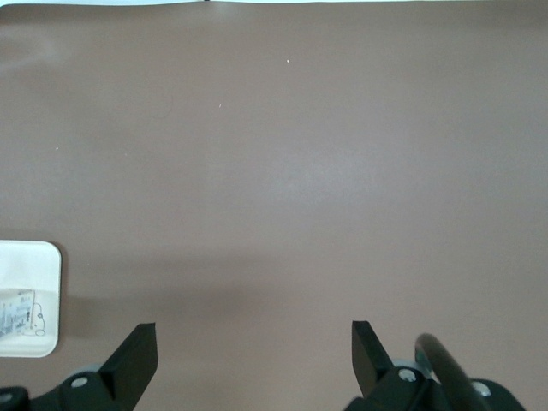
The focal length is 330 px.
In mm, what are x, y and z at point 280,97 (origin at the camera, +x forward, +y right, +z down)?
(633, 8, -210)

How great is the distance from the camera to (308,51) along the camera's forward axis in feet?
2.079

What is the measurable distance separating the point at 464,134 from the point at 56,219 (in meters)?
0.802

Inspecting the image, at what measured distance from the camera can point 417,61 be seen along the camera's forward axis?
0.633 meters

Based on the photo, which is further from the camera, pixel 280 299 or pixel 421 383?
pixel 280 299

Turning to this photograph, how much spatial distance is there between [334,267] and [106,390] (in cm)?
55.7

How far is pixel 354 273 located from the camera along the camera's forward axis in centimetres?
62.9

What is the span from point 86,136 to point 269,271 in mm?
436

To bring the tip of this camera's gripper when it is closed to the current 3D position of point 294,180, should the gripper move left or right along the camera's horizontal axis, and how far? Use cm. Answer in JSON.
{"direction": "right", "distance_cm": 4.7}

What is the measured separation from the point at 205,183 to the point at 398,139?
377 millimetres

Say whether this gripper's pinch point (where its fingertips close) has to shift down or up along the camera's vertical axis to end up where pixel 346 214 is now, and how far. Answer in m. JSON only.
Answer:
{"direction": "up", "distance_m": 0.045}

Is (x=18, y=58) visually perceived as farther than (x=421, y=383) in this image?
Yes

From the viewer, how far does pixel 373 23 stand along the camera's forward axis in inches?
24.95

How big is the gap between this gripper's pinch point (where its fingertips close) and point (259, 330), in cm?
49.8

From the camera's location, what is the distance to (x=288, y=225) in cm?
63.1

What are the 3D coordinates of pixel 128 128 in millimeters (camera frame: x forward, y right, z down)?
(634, -283, -152)

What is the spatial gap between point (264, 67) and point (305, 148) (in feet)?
0.576

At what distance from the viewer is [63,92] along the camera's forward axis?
2.084ft

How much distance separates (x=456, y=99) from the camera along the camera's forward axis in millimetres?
632

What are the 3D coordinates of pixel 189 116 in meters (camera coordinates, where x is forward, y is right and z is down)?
(0.634, -0.166, -0.174)

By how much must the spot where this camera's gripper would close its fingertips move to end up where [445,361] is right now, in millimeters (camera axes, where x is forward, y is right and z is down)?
(36, 114, 34)

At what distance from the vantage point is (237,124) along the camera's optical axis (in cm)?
63.3

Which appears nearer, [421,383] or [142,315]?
[421,383]

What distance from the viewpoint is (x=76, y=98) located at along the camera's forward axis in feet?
2.083

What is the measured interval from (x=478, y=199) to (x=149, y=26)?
716mm
